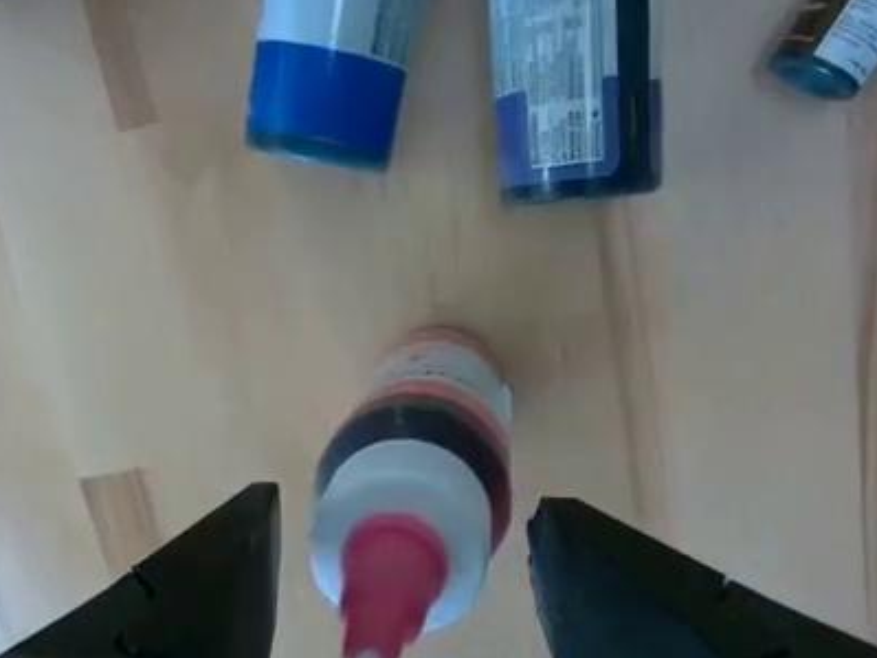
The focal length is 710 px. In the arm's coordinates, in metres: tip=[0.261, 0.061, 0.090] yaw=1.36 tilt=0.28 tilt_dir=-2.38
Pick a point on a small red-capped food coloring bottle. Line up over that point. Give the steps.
Small red-capped food coloring bottle: at (409, 487)
Where the gripper would land: (410, 520)
Offset right in the image ~ 0.001 m
Offset up in the image ~ 0.009 m
Image right, in the arm's axes = (cos(yaw), sin(yaw)) = (cos(1.36), sin(1.36)) = (0.209, 0.978)
Image up, in the arm's axes = (-sin(yaw), cos(yaw)) = (-0.978, 0.209)
Move = offset right * image right + offset up * image up = 0.001 * (0.209, 0.978) + 0.009 * (-0.978, 0.209) = (-0.009, 0.003) m
Target = tip + move = (0.261, 0.061) + (-0.009, 0.003) = (0.252, 0.064) m
Distance to move = sqrt((-0.009)**2 + 0.003**2) = 0.009 m
Lined up already (within 0.02 m)? 0.009 < 0.02, so yes
